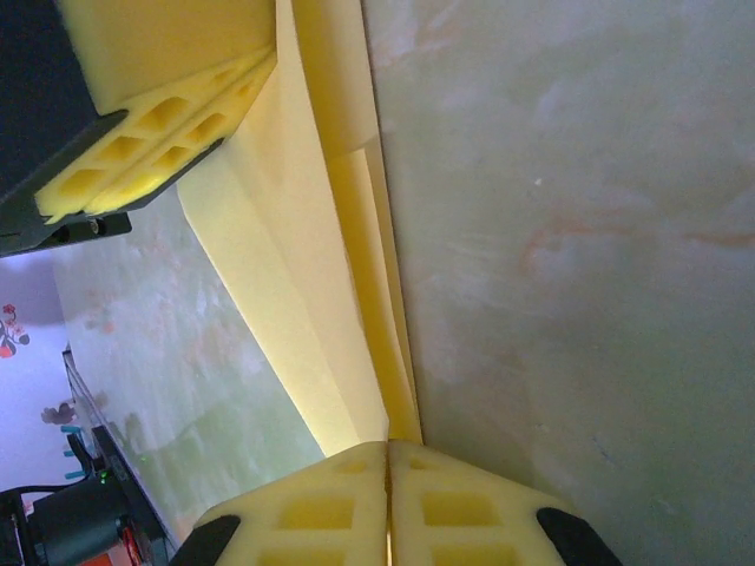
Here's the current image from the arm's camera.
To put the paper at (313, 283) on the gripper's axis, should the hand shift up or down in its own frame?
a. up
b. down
a. up
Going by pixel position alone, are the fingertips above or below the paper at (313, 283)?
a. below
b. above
a. below
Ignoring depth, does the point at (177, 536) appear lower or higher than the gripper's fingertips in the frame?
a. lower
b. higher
a. lower
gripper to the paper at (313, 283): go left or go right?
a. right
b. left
b. left
